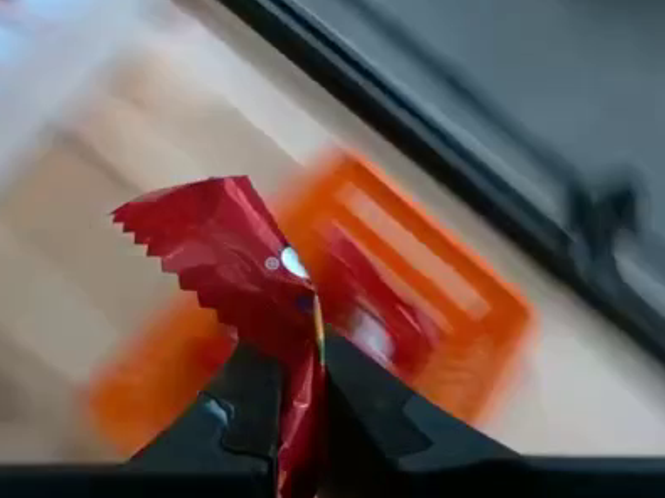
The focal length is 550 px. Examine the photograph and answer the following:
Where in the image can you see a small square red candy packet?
(226,251)

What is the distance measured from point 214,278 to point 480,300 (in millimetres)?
182

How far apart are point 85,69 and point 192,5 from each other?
0.086m

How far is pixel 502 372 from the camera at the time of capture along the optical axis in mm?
227

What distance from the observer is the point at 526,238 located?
323 millimetres

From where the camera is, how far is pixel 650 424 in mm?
312

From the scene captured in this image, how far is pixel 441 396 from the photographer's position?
237 mm

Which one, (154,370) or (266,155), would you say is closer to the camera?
(154,370)

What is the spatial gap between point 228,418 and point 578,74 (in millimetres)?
435

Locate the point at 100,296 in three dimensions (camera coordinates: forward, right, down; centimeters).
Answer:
(23.5, -10.5, 2.2)

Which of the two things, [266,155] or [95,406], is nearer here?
[95,406]

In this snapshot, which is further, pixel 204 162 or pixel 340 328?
pixel 204 162

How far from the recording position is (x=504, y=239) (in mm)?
328

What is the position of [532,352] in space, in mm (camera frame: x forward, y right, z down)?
(304, 103, 55)

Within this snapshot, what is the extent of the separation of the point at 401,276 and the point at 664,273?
0.207 m

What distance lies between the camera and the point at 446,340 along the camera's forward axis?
0.265 metres

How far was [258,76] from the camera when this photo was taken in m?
0.316

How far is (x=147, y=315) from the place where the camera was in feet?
0.785
